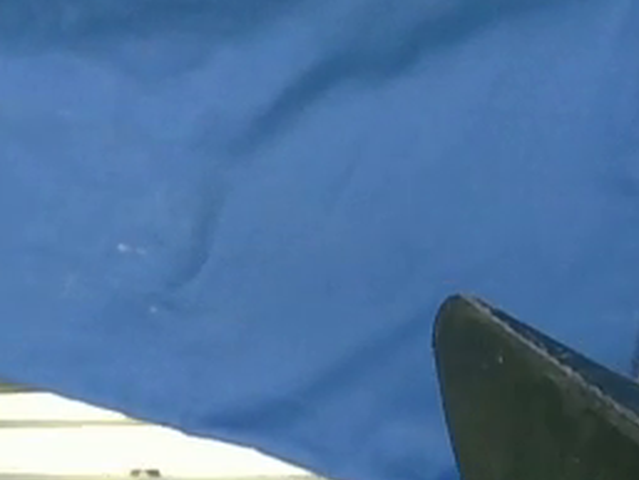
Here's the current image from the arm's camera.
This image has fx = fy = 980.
Question: If I'm looking through this camera, how far away is the spot at (227, 95) (mm)?
Answer: 395 millimetres

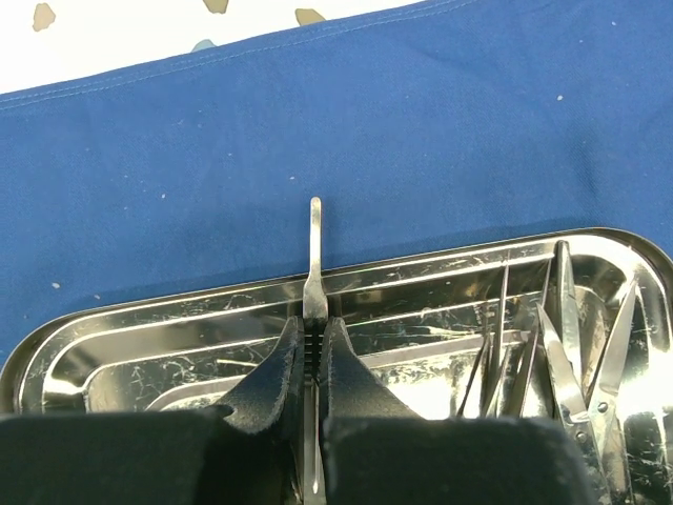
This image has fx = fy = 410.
Question: If I'm looking through this camera, how far away is the spot at (36, 42) (mm)?
Answer: 152 millimetres

